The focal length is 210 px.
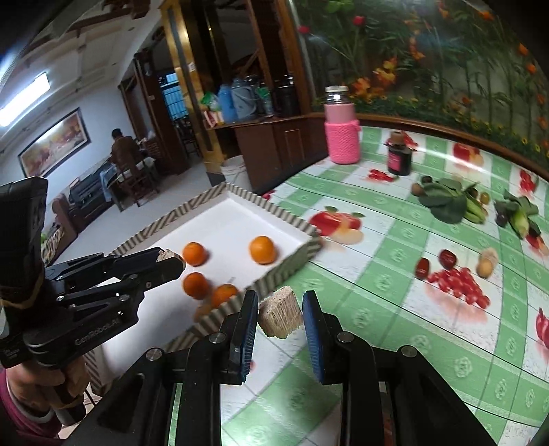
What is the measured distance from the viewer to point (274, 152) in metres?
1.43

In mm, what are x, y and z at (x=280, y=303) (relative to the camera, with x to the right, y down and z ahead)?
(2, 33, 114)

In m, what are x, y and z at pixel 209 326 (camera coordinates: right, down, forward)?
(-0.065, 0.080, 0.188)

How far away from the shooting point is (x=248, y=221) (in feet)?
1.10

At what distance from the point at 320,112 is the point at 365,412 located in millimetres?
1514

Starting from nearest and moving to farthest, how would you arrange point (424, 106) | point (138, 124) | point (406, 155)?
1. point (406, 155)
2. point (424, 106)
3. point (138, 124)

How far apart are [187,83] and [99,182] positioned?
9.679 ft

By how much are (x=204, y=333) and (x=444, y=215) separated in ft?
1.22

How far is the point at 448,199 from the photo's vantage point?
9.89 inches

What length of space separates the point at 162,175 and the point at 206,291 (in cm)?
401.9

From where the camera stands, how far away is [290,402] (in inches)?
5.61

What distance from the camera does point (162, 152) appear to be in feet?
9.99

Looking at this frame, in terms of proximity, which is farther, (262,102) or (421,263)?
(262,102)

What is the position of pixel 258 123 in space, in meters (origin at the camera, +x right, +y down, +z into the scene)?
(-0.129, -0.861, 1.328)

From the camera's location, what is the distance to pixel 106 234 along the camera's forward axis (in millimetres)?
2304

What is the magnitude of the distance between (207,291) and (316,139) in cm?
139.1

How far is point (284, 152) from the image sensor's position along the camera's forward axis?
4.689 ft

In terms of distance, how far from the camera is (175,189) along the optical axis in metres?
2.73

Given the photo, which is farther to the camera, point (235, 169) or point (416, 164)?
point (235, 169)

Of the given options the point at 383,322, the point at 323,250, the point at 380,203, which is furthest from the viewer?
the point at 380,203

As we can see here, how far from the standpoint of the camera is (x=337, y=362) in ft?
0.23

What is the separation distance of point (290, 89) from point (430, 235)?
4.443 feet

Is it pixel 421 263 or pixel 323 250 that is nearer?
pixel 421 263
